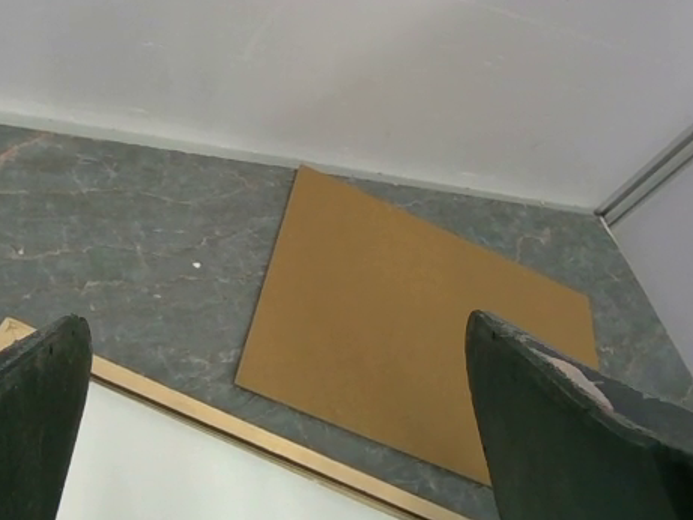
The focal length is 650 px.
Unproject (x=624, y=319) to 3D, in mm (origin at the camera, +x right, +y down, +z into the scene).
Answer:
(353, 76, 870)

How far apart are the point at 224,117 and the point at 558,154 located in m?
0.46

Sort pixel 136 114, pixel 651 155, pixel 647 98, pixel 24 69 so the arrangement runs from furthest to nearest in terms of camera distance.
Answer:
pixel 651 155 > pixel 647 98 > pixel 136 114 > pixel 24 69

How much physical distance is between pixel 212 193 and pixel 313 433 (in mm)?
270

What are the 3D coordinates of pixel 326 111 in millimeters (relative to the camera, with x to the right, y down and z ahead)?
(-24, -168, 735)

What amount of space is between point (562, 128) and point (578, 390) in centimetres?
81.5

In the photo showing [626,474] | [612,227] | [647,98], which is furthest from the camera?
[612,227]

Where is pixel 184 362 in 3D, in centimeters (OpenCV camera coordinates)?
(-14.0, 8.8, 54.7)

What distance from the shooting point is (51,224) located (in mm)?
563

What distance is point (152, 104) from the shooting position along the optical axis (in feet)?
2.17

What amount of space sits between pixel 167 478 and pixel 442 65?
510 mm

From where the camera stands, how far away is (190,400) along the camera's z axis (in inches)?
19.97

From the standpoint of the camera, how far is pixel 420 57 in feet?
2.31

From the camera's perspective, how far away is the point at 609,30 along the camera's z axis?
0.74m

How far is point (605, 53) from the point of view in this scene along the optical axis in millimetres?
767

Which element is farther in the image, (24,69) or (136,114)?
(136,114)

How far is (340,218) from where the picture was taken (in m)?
0.73

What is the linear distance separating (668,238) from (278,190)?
1.892ft

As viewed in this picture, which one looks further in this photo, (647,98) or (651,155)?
(651,155)

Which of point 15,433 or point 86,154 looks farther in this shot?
point 86,154

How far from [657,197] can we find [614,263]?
12.6cm

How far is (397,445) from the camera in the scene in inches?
23.36

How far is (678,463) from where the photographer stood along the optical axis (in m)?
0.07
